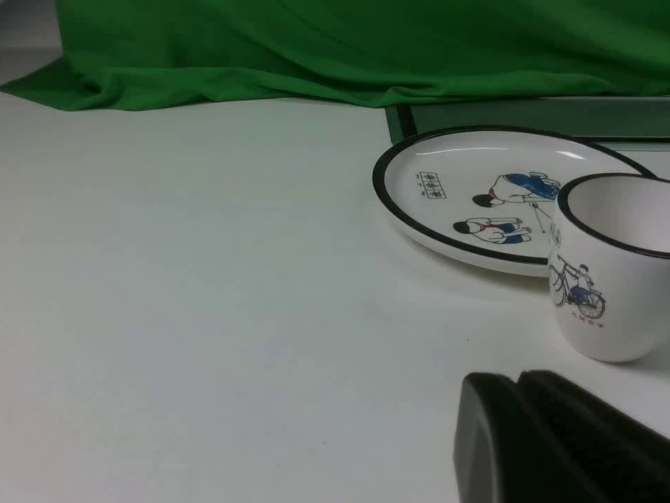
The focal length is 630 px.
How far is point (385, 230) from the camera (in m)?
0.425
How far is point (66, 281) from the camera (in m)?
0.389
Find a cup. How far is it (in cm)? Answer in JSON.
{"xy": [629, 263], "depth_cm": 26.5}
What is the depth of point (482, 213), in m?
0.427
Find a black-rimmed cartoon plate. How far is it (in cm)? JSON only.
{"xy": [467, 180], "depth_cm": 46.4}
